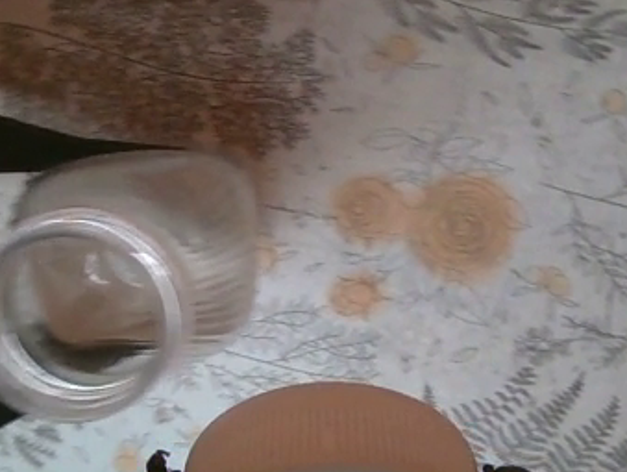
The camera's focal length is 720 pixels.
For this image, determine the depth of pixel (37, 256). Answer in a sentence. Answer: It's roughly 4.7 in from the lens.
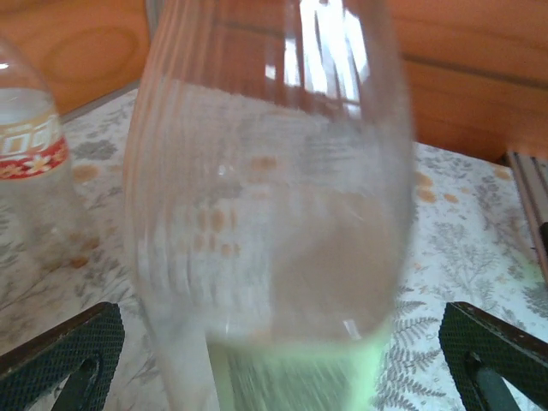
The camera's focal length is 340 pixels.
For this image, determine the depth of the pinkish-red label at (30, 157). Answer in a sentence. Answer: It's roughly 9.4 in from the lens.
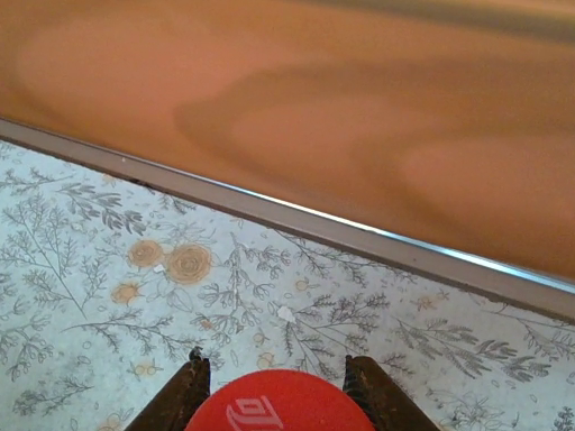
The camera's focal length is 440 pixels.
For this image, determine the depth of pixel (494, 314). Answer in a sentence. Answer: It's roughly 13.0 in from the lens.
